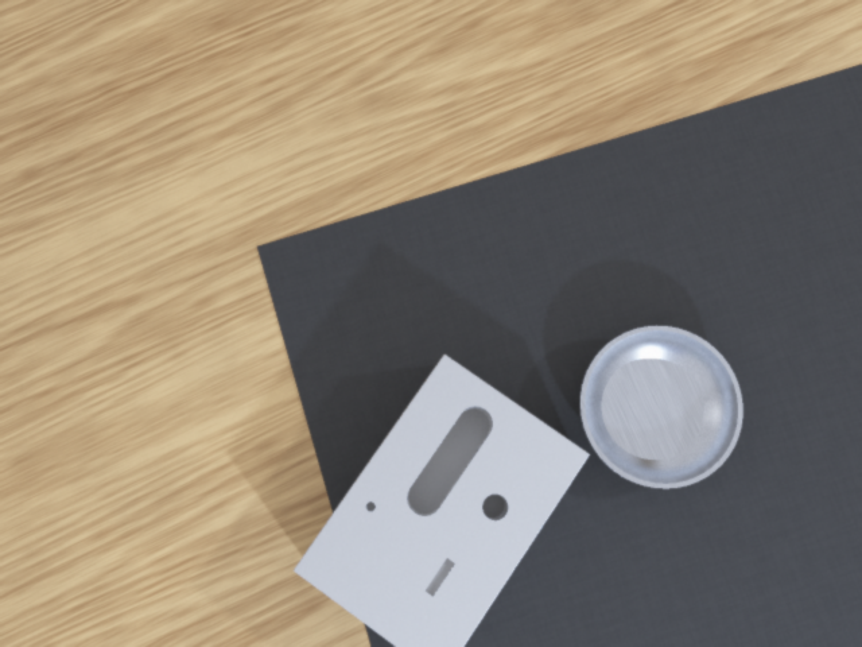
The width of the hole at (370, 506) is 0.2 inches.
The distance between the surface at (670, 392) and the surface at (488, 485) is 5.0 inches.
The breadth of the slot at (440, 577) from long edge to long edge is 0.2 inches.
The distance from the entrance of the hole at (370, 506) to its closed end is 0.2 inches.
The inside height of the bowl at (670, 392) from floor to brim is 0.8 inches.
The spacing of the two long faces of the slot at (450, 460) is 0.7 inches.
